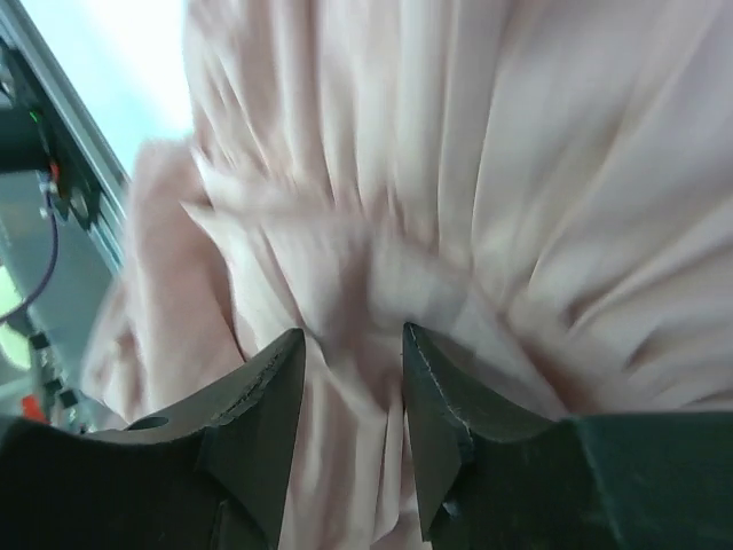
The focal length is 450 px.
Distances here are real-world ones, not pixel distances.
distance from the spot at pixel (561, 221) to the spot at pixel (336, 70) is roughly 8 cm
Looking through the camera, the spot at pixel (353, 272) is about 15 cm away.
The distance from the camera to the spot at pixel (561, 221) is 11 cm.
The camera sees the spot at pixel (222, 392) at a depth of 9 cm.
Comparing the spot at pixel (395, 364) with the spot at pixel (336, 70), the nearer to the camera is the spot at pixel (336, 70).
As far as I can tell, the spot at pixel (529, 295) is 12 cm from the camera.
